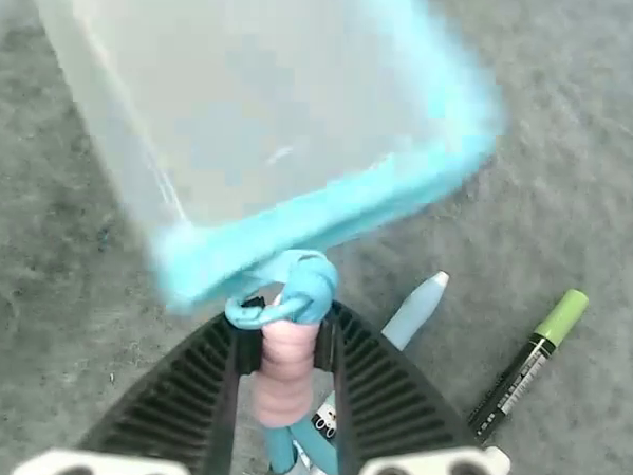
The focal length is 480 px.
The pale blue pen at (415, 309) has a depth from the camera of 7.4 inches.
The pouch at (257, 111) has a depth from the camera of 7.6 inches.
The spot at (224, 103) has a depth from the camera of 7.5 inches.
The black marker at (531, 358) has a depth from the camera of 7.6 inches.
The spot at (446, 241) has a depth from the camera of 7.9 inches.
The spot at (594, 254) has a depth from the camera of 8.2 inches.
